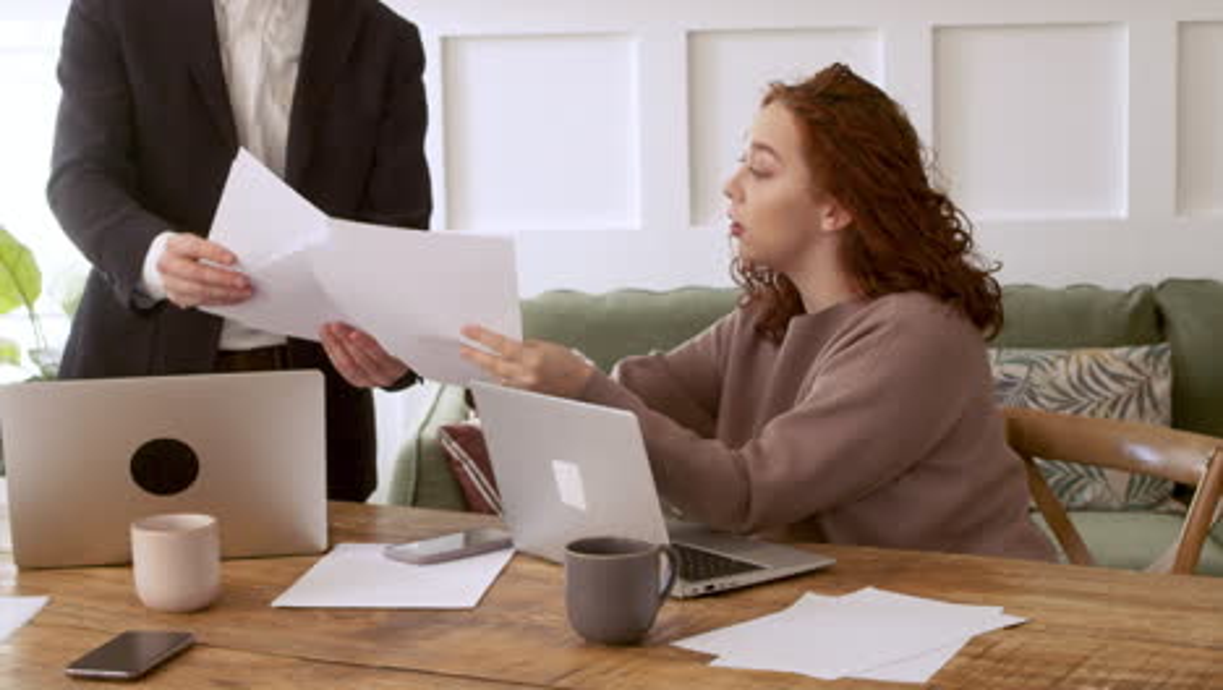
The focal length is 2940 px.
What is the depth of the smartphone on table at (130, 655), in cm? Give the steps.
Opposite edges: (65, 672), (194, 639)
Actual size ≈ 11.8 cm
Size in pixels = √((194 − 65)² + (672 − 639)²) = 133 px
Distance from the camera = focal length × actual size ÷ size in pixels = 2940 × 11.8 ÷ 133 = 260.8 cm
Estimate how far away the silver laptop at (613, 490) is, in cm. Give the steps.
Opposite edges: (490, 460), (833, 560)
Actual size ≈ 34.4 cm
Size in pixels = √((833 − 490)² + (560 − 460)²) = 357 px
Distance from the camera = focal length × actual size ÷ size in pixels = 2940 × 34.4 ÷ 357 = 283.3 cm
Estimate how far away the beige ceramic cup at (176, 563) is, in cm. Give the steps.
Opposite edges: (177, 513), (177, 612)
Actual size ≈ 9.4 cm
Size in pixels = 612 − 513 = 99 px
Distance from the camera = focal length × actual size ÷ size in pixels = 2940 × 9.4 ÷ 99 = 279.2 cm
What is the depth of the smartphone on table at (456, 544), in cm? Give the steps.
Opposite edges: (389, 559), (510, 535)
Actual size ≈ 12.4 cm
Size in pixels = √((510 − 389)² + (559 − 535)²) = 123 px
Distance from the camera = focal length × actual size ÷ size in pixels = 2940 × 12.4 ÷ 123 = 296.4 cm
